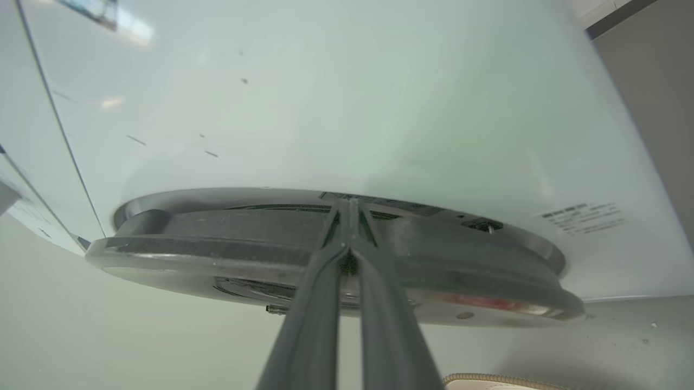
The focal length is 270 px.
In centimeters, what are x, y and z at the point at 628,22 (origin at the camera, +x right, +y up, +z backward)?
(65.4, 39.7, -56.7)

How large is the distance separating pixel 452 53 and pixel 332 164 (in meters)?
0.071

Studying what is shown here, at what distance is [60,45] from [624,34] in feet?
3.072

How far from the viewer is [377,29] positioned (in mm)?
76

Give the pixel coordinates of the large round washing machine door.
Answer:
(217, 251)

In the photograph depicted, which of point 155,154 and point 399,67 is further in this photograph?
point 155,154

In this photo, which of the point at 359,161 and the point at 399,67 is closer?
the point at 399,67

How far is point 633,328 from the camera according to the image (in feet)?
1.390

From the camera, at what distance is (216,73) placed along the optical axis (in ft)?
0.300

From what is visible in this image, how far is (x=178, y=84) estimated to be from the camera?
0.316 ft

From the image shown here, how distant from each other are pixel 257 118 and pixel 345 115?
3.6 centimetres

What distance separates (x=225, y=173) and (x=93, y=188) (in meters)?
0.102

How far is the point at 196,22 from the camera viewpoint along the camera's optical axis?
0.076 meters

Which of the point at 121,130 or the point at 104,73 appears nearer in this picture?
the point at 104,73

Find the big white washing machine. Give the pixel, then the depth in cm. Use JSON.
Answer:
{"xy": [347, 108], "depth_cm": 10.3}

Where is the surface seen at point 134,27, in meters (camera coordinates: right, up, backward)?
(-0.064, 0.051, -0.079)

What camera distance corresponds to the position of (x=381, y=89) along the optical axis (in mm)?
96

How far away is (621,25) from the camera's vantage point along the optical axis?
57.8 cm

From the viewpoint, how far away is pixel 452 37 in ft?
0.261
